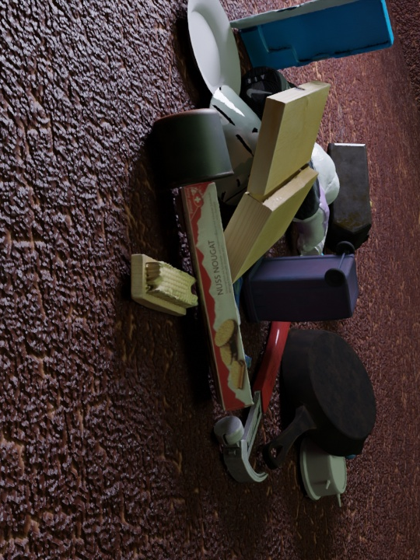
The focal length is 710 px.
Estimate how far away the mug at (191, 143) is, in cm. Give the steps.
Endpoints: (153, 158), (226, 142)
True span ≈ 9.2 cm
Span in the image = √((226 − 153)² + (158 − 142)²) = 75 px
Depth = focal length × true span / span in the image = 710 × 9.2 / 75 = 87.1 cm
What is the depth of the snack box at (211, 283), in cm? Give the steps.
Endpoints: (196, 183), (237, 410)
True span ≈ 28.2 cm
Span in the image = √((237 − 196)² + (410 − 183)²) = 231 px
Depth = focal length × true span / span in the image = 710 × 28.2 / 231 = 86.7 cm
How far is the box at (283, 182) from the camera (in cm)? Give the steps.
Endpoints: (301, 84), (238, 278)
True span ≈ 28.7 cm
Span in the image = √((301 − 238)² + (278 − 84)²) = 204 px
Depth = focal length × true span / span in the image = 710 × 28.7 / 204 = 99.9 cm
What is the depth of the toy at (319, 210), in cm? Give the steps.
Endpoints: (328, 154), (302, 255)
True span ≈ 19.3 cm
Span in the image = √((328 − 302)² + (255 − 154)²) = 104 px
Depth = focal length × true span / span in the image = 710 × 19.3 / 104 = 131.8 cm
